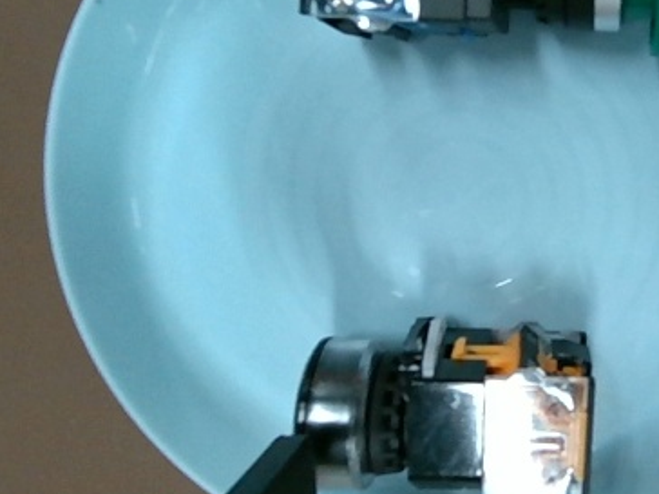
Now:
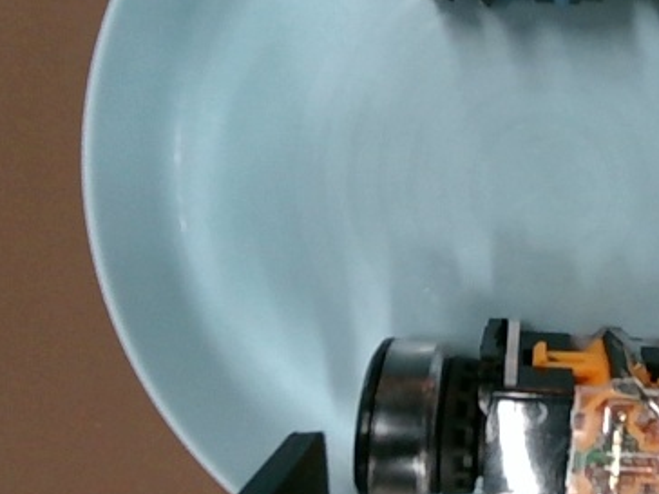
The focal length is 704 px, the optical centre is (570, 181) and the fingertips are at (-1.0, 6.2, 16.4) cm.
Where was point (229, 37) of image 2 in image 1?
[176, 73]
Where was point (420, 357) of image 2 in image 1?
[352, 353]
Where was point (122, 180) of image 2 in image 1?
[83, 205]
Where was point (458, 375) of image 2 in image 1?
[386, 368]
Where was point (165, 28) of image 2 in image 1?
[116, 68]
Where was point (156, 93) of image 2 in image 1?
[111, 126]
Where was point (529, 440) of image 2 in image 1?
[448, 424]
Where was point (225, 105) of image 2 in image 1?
[175, 135]
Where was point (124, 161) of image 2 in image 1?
[83, 189]
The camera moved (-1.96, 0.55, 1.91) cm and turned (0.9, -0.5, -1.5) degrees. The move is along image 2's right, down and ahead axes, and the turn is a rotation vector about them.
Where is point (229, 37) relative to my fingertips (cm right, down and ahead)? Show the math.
Match in image 1: (176, 73)
Lens distortion: small
Corrected for the turn = (176, 73) rotated by (-0.9, 0.5, 1.5) degrees = (188, 75)
Shift in x = 188 − 229 = -41 px
Pixels from centre = 188 − 570 = -382 px
Depth = (focal length × move right − pixels from centre × move ahead) ÷ shift = (704 × (-1.96) − (-382) × 1.91) ÷ (-41) = (-1379.84 − (-729.62)) ÷ (-41) = -650.22 ÷ (-41) = 15.9 cm
Right of the camera = (x − centre x) × depth ÷ focal length = (229 − 570) × 15.9 ÷ 704 = -7.7 cm
Down from the camera = (y − centre y) × depth ÷ focal length = (37 − 181) × 15.9 ÷ 704 = -3.3 cm
Offset = (right, down, depth) − fingertips = (-7.7, -3.3, 15.9) − (-1.0, 6.2, 16.4) = (-6.7, -9.5, -0.5) cm
Between the fingers? no
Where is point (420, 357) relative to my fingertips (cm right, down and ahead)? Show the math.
Match in image 1: (352, 353)
Lens distortion: small
Corrected for the turn = (352, 353) rotated by (-0.9, 0.5, 1.5) degrees = (353, 359)
Shift in x = 353 − 420 = -67 px
Pixels from centre = 353 − 570 = -217 px
Depth = (focal length × move right − pixels from centre × move ahead) ÷ shift = (704 × (-1.96) − (-217) × 1.91) ÷ (-67) = (-1379.84 − (-414.47)) ÷ (-67) = -965.37 ÷ (-67) = 14.4 cm
Right of the camera = (x − centre x) × depth ÷ focal length = (420 − 570) × 14.4 ÷ 704 = -3.1 cm
Down from the camera = (y − centre y) × depth ÷ focal length = (357 − 181) × 14.4 ÷ 704 = 3.6 cm
Offset = (right, down, depth) − fingertips = (-3.1, 3.6, 14.4) − (-1.0, 6.2, 16.4) = (-2.1, -2.6, -2.0) cm
Between the fingers? no
